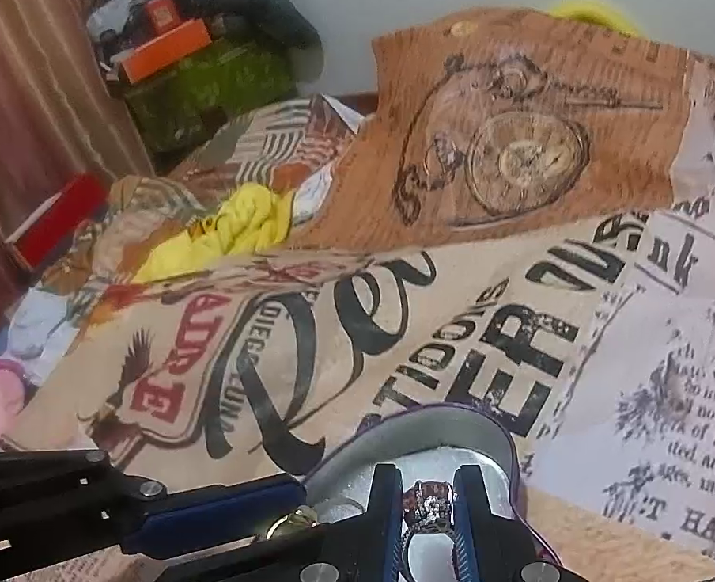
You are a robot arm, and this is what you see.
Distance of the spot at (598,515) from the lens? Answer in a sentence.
The depth is 15.2 cm.

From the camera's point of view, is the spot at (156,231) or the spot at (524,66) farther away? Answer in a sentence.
The spot at (156,231) is further.

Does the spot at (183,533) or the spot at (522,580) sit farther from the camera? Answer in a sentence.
It would be the spot at (183,533).

